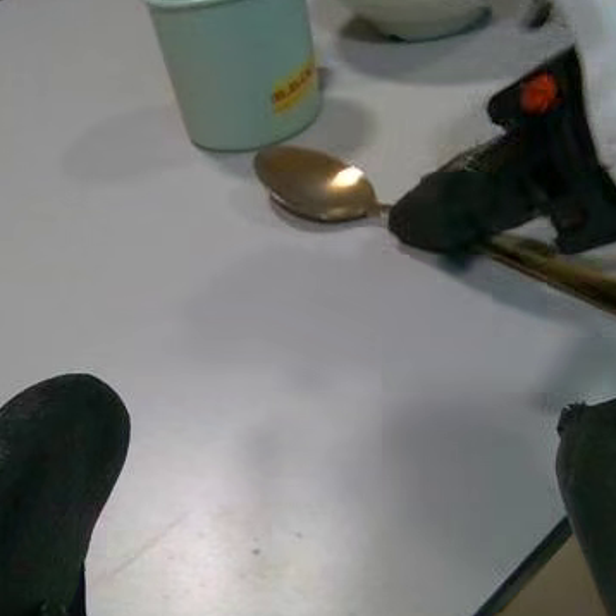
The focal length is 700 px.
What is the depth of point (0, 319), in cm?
31.9
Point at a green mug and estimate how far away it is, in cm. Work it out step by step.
Location: (227, 11)
Edges: (163, 59), (312, 40)
Span in the image = sqrt((312 - 163)^2 + (59 - 40)^2) = 150 px
True span ≈ 7.5 cm
Distance = focal length * true span / span in the image = 700 * 7.5 / 150 = 35.0 cm
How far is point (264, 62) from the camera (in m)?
0.342
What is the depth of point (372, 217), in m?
0.316
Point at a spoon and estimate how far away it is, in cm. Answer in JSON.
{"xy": [308, 183], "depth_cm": 33.3}
